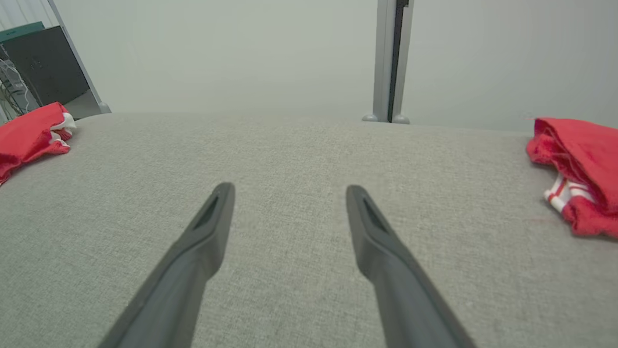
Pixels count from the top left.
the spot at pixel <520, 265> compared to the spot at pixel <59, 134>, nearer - the spot at pixel <520, 265>
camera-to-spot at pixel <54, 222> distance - 271 mm
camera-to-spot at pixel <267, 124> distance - 433 mm
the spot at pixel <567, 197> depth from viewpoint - 239 mm
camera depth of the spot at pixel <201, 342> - 170 mm
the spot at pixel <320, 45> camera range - 638 mm
